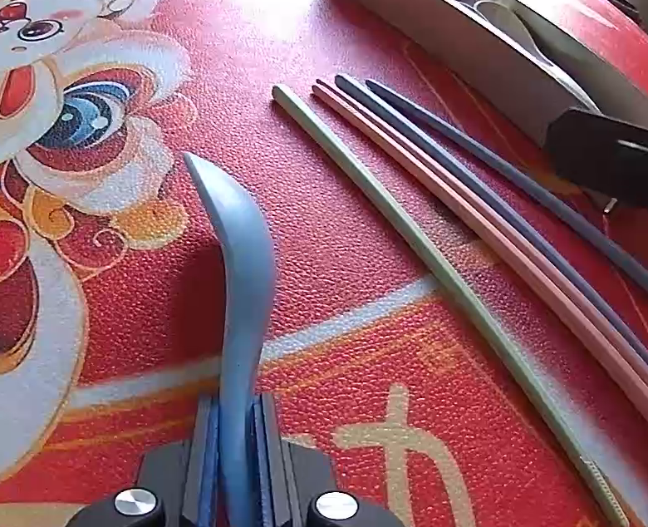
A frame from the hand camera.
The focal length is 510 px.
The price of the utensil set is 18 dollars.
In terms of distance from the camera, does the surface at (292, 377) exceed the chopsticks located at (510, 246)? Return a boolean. False
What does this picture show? A gripper holds a curved light blue utensil next to green, pink and dark blue chopsticks on a red patterned mat, with an open box at the upper right.
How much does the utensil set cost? The utensil set costs 18 dollars.
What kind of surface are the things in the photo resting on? A red, textured mat with cartoon artwork
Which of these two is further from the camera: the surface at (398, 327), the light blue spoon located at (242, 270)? The surface at (398, 327).
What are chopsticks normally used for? Picking up food
